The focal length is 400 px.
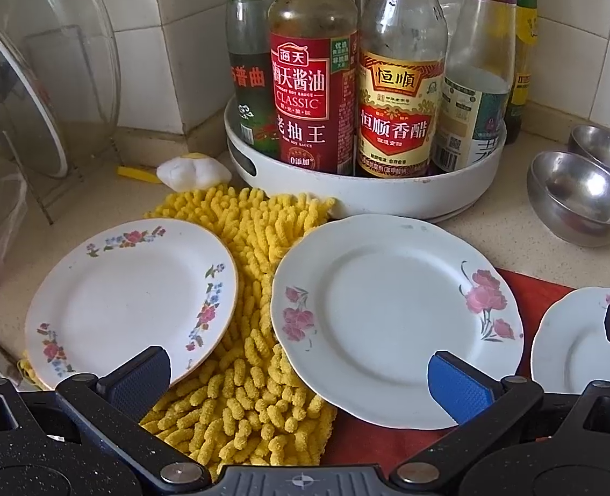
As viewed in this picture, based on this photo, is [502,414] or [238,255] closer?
[502,414]

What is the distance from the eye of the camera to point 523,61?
0.370m

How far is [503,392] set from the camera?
0.093 metres

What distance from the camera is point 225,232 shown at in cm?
32.8

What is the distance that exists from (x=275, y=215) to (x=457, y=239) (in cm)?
14.8

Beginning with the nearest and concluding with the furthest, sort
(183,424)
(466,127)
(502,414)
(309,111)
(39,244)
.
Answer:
(502,414) → (183,424) → (309,111) → (466,127) → (39,244)

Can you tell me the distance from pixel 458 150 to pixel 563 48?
0.271m

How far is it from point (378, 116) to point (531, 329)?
0.194m

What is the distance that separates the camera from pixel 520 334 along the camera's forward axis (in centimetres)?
24.4

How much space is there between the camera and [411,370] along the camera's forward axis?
0.232 metres

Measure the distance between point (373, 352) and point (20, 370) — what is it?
25.2cm

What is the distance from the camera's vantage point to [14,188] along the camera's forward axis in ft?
1.068

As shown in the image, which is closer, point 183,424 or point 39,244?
point 183,424

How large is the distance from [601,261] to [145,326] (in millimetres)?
399

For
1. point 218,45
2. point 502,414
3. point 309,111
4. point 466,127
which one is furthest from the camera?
point 218,45

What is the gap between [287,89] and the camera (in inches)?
10.74

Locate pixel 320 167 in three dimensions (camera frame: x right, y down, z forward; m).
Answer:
(0.012, -0.064, 0.314)

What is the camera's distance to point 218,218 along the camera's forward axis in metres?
0.347

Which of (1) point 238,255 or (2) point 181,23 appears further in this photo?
(2) point 181,23

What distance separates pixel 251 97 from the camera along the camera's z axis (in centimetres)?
32.8

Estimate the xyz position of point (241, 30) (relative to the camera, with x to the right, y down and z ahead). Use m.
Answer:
(-0.051, -0.176, 0.290)

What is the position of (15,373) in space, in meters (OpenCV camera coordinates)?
(-0.222, 0.094, 0.238)

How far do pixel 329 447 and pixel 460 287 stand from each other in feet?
0.496
